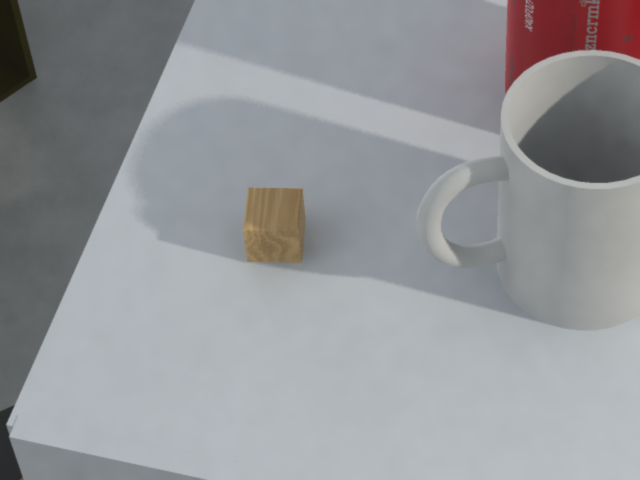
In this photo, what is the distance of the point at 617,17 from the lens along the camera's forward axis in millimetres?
782

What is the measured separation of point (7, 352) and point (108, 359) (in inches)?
60.28

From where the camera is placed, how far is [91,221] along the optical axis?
2417 mm

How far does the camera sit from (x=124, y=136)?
250.4 cm

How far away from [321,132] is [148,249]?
0.329ft

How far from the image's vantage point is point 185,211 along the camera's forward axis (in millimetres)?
844

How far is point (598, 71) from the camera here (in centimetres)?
76.9

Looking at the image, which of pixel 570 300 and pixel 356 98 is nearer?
pixel 570 300

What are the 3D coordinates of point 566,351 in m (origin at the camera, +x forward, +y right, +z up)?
(0.785, 0.103, -0.046)

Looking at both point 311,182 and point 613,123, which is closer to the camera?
point 613,123

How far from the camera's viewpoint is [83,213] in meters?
2.426

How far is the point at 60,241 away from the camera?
94.46 inches

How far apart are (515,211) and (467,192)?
0.281 feet

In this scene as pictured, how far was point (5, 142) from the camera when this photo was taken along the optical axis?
250.9 cm

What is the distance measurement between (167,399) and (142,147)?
0.460 feet

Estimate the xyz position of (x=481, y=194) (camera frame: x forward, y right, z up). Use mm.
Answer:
(840, 72, 20)

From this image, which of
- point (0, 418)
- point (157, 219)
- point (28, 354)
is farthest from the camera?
point (28, 354)
